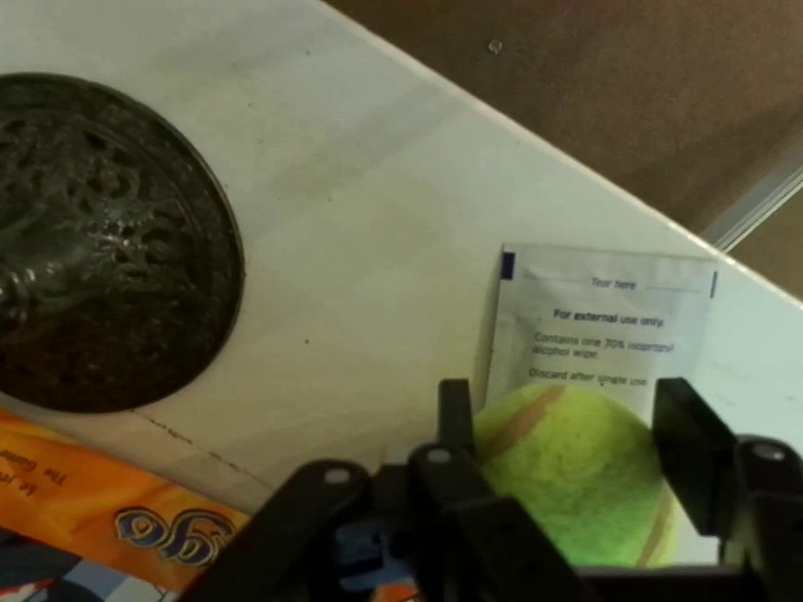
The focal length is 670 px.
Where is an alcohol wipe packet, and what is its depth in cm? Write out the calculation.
Position in the image: (600, 313)
Opposite edges: (488, 325), (702, 342)
Size in pixels = √((702 - 488)² + (342 - 325)²) = 215 px
Actual size ≈ 6.5 cm
Distance = focal length × actual size / size in pixels = 670 × 6.5 / 215 = 20.3 cm
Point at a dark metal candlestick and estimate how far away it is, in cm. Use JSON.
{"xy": [67, 247], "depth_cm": 15.9}
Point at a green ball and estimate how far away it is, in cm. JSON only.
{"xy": [572, 473], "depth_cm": 15.1}
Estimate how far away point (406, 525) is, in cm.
11.8
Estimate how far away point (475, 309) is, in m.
0.20
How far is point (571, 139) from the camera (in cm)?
121.4
